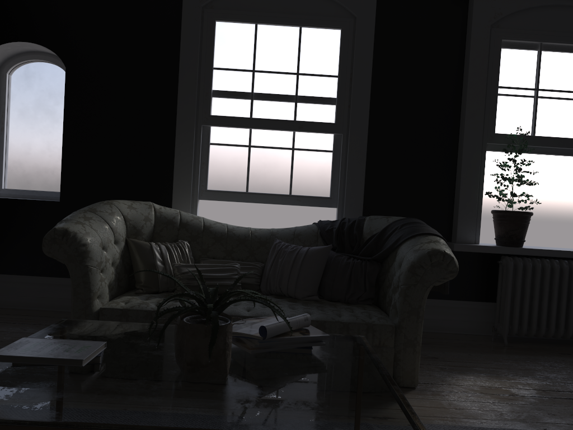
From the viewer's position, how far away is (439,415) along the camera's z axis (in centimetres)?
289

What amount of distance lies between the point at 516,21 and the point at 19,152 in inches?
205

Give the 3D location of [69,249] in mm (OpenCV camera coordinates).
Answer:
(-1428, 165, 3259)

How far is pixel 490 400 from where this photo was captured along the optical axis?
10.5 feet

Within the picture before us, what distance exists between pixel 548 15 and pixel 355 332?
376 centimetres

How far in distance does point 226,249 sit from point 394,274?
4.74 feet

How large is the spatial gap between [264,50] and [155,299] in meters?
2.65

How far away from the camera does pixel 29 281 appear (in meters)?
4.90

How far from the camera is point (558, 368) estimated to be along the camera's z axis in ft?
13.0

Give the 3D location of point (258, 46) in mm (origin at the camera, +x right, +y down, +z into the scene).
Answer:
(-267, -1725, 4790)

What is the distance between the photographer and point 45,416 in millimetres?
1315

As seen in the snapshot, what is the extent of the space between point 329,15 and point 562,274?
3.30 m

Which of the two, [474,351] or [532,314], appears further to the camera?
[532,314]

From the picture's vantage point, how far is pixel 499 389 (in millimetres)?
3399

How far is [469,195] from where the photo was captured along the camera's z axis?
4817 mm

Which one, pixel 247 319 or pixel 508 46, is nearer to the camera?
pixel 247 319

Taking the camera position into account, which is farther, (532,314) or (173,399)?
(532,314)

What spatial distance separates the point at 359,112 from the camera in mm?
4773

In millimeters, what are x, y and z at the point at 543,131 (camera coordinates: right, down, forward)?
(2520, -911, 4862)

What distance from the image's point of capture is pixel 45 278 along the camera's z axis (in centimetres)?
491

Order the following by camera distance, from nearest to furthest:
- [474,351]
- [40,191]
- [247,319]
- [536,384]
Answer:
1. [247,319]
2. [536,384]
3. [474,351]
4. [40,191]

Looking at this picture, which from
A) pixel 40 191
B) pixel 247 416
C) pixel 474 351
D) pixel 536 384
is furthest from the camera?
pixel 40 191

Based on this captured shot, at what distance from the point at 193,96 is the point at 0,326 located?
265cm
